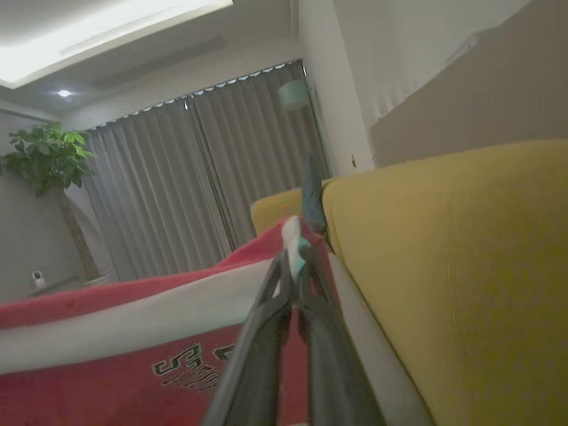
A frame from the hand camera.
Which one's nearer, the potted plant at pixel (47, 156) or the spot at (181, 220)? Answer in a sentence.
The potted plant at pixel (47, 156) and the spot at (181, 220) differ in depth, and the closer of them is the potted plant at pixel (47, 156).
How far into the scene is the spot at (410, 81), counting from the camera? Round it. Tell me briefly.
The spot at (410, 81) is at a depth of 154cm.
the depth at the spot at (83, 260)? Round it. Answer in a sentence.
From where the picture was taken, the spot at (83, 260) is about 301cm away.
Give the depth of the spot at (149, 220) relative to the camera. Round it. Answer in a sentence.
Along the camera's viewing axis, the spot at (149, 220) is 368cm out.
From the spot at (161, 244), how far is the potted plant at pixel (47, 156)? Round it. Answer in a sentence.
The straight-line distance between the spot at (161, 244) and the potted plant at pixel (47, 156) is 146cm.
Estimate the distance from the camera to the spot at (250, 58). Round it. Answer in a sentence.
The distance from the camera to the spot at (250, 58) is 346cm.
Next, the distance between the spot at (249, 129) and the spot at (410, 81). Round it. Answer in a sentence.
The spot at (410, 81) lies at a distance from the spot at (249, 129) of about 231cm.
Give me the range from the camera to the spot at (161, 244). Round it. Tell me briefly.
The depth at the spot at (161, 244) is 369cm.
